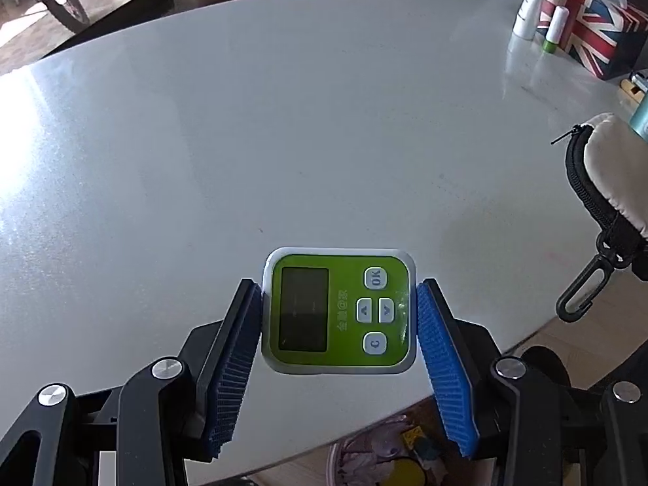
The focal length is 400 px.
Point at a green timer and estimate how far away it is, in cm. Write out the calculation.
Position in the image: (339, 309)
Edge pixels: (339, 249), (339, 373)
Apparent size = 373 - 249 = 124 px
Physical size ≈ 3.8 cm
Distance from the camera = focal length · physical size / apparent size = 400 · 3.8 / 124 = 12.3 cm
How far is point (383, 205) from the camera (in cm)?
29.7
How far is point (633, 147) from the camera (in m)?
0.165
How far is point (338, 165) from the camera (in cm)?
32.1
